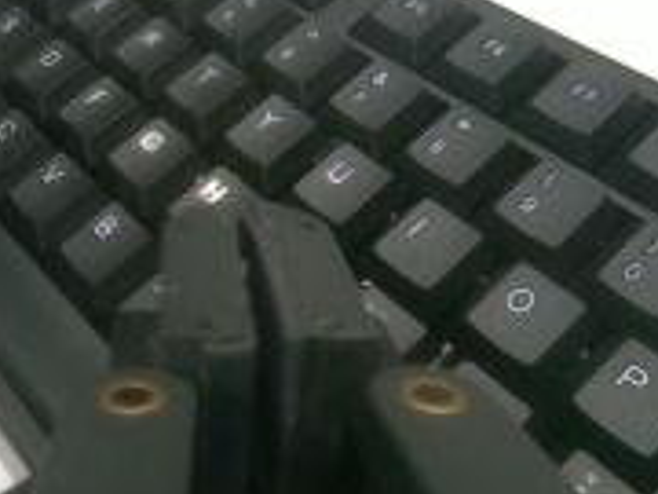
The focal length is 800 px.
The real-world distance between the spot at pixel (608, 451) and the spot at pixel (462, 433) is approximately 2.5 inches.
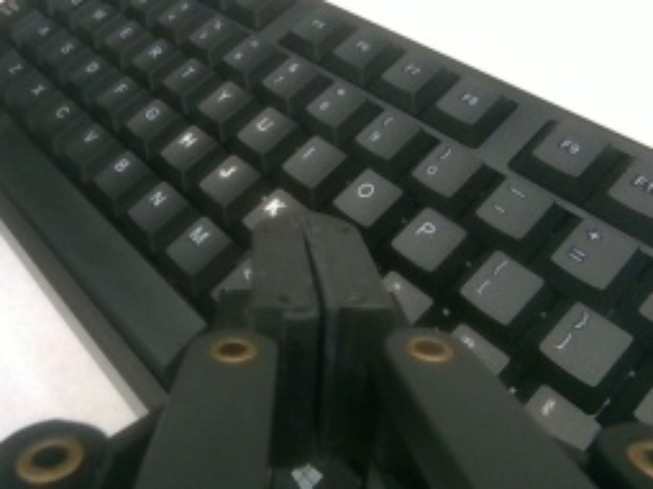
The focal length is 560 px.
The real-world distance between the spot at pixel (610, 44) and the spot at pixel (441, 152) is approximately 3.4 inches.
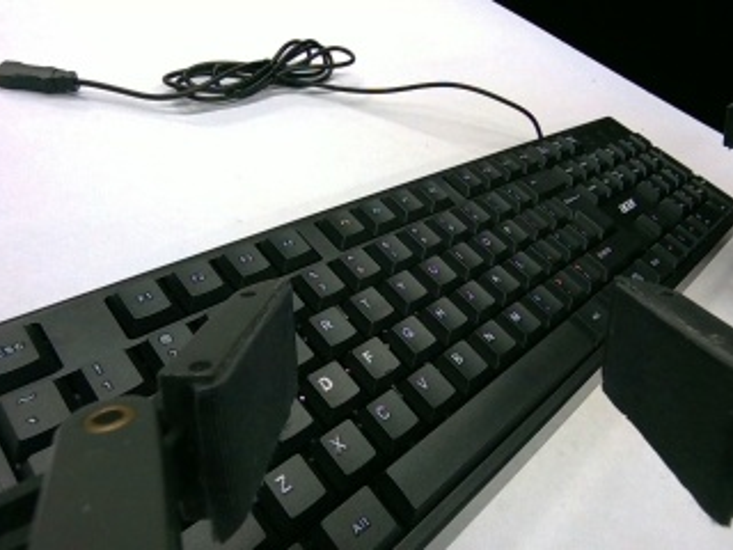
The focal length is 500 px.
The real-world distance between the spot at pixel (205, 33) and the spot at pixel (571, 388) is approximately 13.6 inches.
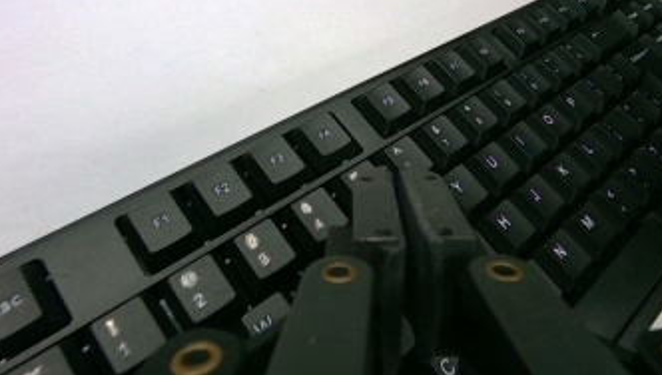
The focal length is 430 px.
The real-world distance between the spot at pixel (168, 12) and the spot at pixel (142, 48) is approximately 1.0 inches.
